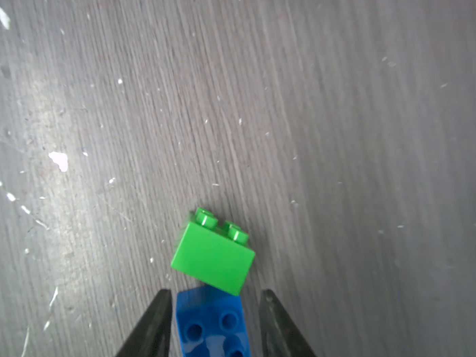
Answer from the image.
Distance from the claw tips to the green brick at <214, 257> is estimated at 0.7 in.
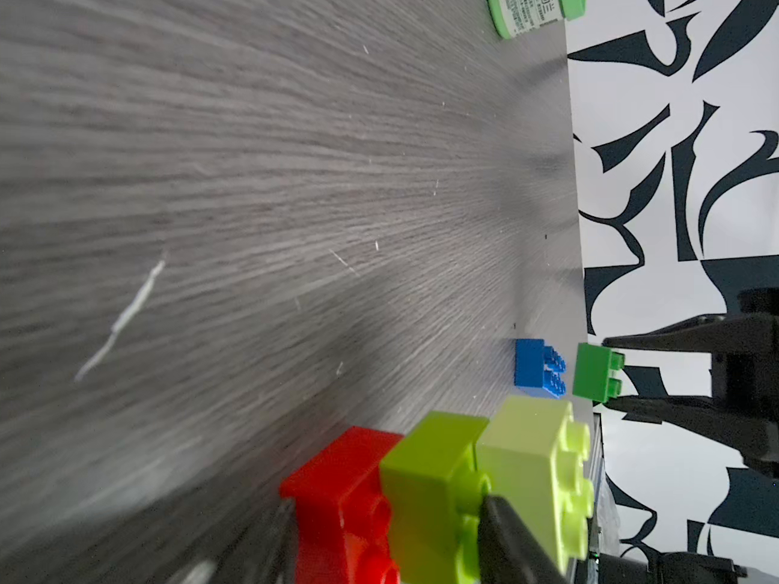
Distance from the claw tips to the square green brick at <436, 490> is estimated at 0.8 in.
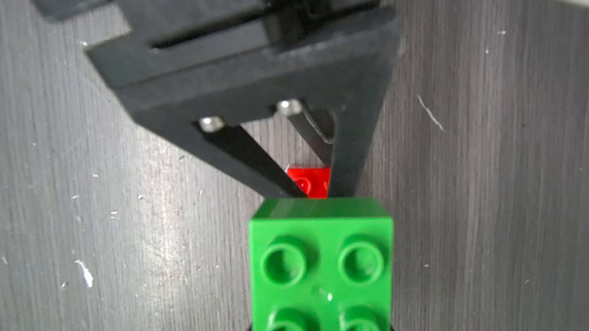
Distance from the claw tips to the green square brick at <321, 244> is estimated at 1.9 in.
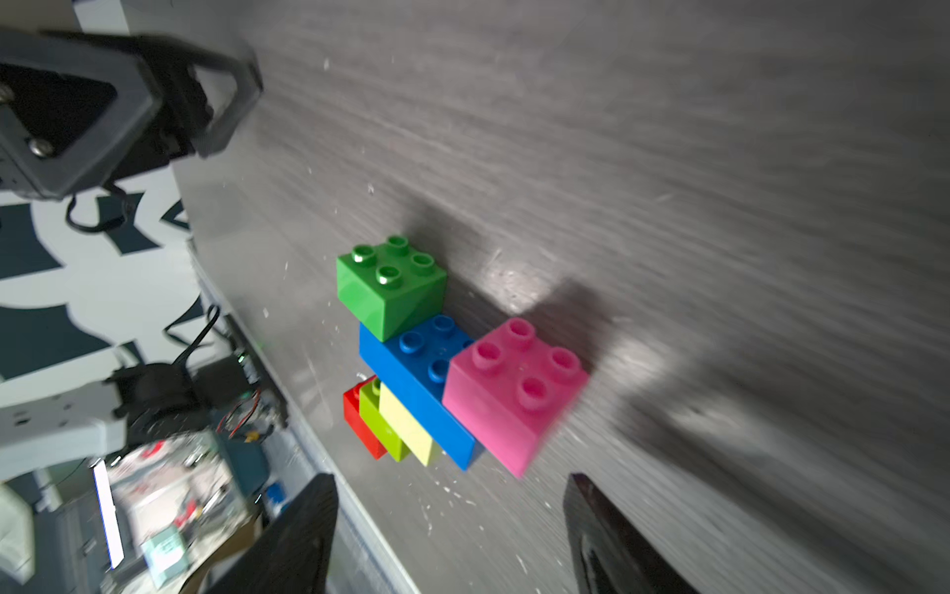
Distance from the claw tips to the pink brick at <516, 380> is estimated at 1.3 in.
